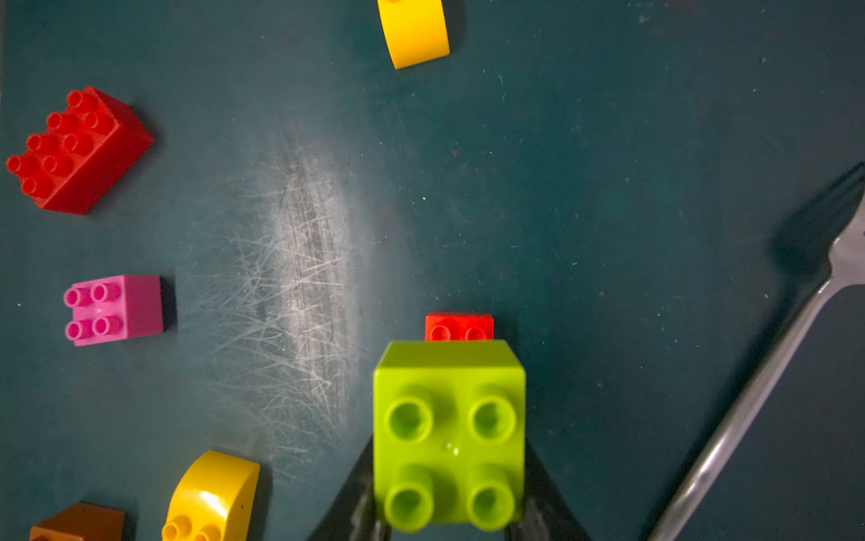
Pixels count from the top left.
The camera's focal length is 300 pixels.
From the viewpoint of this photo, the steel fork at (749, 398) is 140 millimetres away.
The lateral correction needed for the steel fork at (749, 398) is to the right.
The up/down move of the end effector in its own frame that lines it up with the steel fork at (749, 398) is 26 millimetres down.
